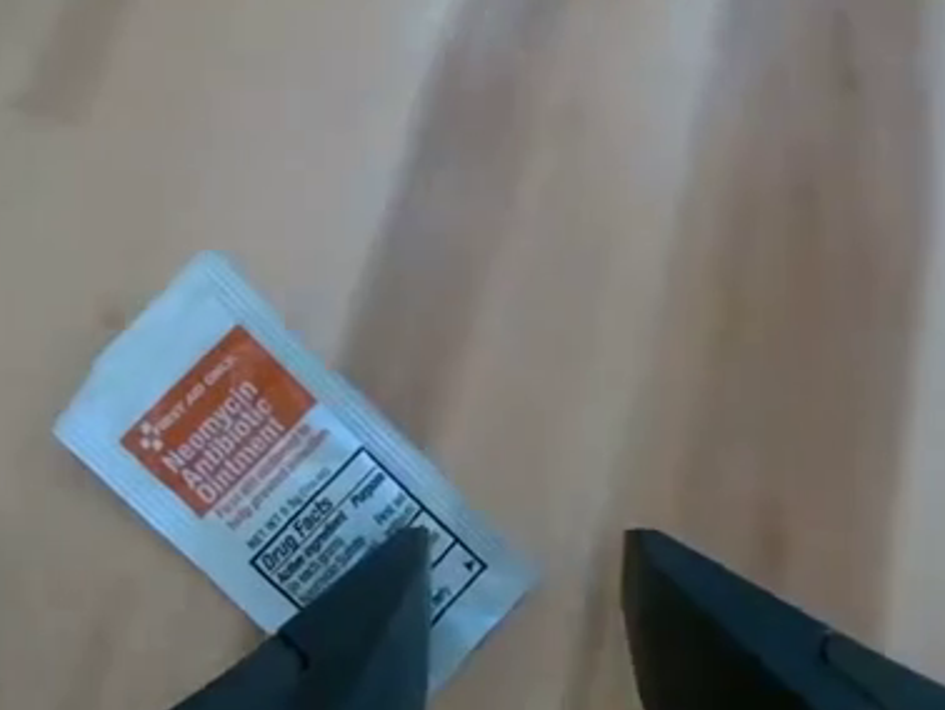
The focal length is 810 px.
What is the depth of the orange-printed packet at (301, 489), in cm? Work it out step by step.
True size ~ 2.9 cm
Endpoints: (212, 581), (376, 412)
Apparent size = sqrt((376 - 212)**2 + (581 - 412)**2) = 235 px
Distance from the camera = focal length * true size / apparent size = 810 * 2.9 / 235 = 10.0 cm
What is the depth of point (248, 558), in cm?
9.5
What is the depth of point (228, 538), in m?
0.095
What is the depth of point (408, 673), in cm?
8.6
